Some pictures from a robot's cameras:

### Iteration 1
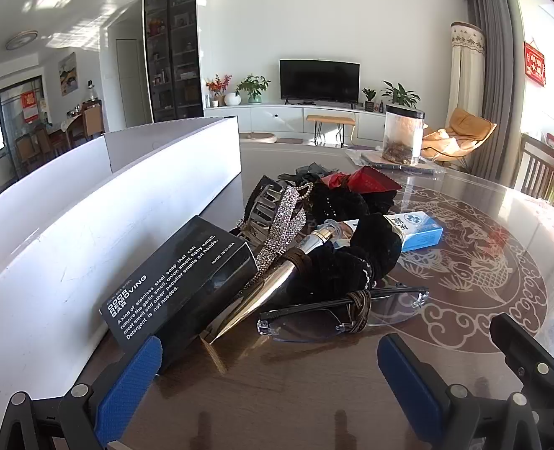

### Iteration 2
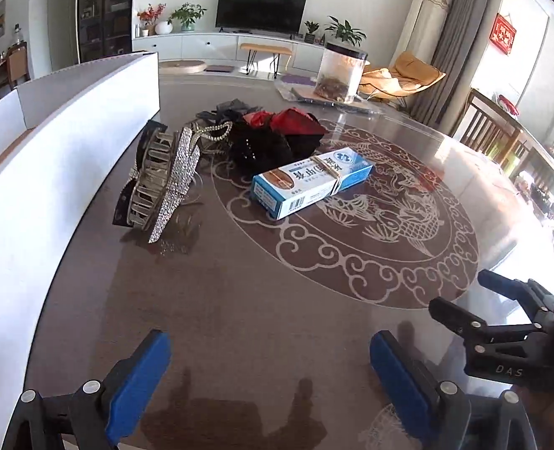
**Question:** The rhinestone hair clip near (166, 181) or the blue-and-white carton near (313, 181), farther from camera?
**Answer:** the blue-and-white carton

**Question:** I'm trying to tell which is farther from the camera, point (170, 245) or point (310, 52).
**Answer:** That would be point (310, 52).

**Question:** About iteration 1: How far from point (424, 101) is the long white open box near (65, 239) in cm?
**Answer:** About 321.1 centimetres apart.

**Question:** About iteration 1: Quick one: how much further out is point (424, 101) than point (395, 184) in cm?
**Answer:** Estimated 211.0 centimetres.

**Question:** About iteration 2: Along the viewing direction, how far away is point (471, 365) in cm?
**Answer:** It's 10.8 centimetres away.

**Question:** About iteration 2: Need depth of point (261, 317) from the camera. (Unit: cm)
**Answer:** I'd estimate 16.1 centimetres.

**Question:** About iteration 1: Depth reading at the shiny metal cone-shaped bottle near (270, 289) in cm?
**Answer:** Roughly 16.4 centimetres.

